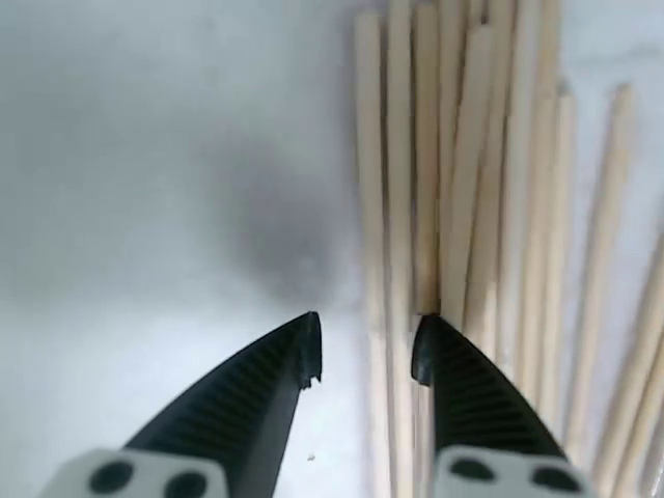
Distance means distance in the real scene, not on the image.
Now find how far point (77, 224) is from point (48, 204). Roughly is fine. roughly 8 mm
From this vantage point, how far off is point (319, 223)? Roughly is fine. roughly 127 mm
Depth comparison between point (48, 204) and point (329, 380): which is farther? point (329, 380)
